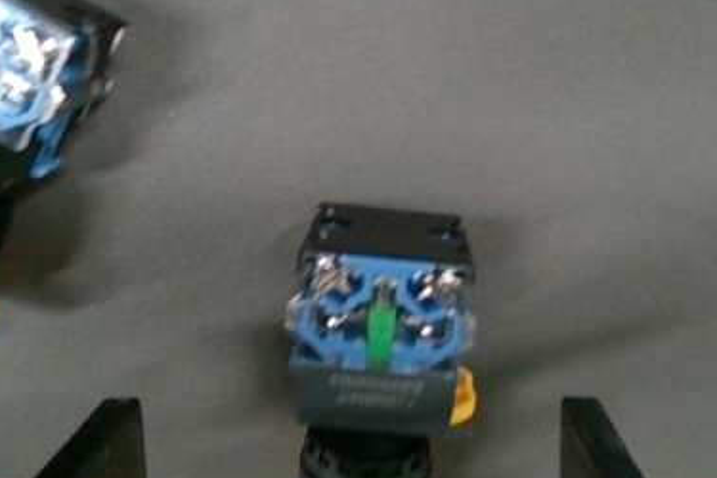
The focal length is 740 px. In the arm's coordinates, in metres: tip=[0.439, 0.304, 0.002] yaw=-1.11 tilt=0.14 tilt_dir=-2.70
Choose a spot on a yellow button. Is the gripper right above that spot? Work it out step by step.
Yellow button: pixel (375, 347)
Going straight down, the gripper lands at: (337, 434)
Error right in the picture ≈ 0.009 m
Error up in the picture ≈ 0.026 m
Picture right, in the arm's axes = (cos(yaw), sin(yaw)) = (cos(-1.11), sin(-1.11)) = (0.445, -0.896)
Picture up, in the arm's axes = (-sin(yaw), cos(yaw)) = (0.896, 0.445)
Move = error right · picture right + error up · picture up = 0.009 · (0.445, -0.896) + 0.026 · (0.896, 0.445) = (0.027, 0.004) m
Target = tip + move = (0.439, 0.304) + (0.027, 0.004) = (0.466, 0.308) m
Length of the move = √(0.027² + 0.004²) = 0.027 m
Lined up (within 0.02 m)? 0.027 ≥ 0.02, so no
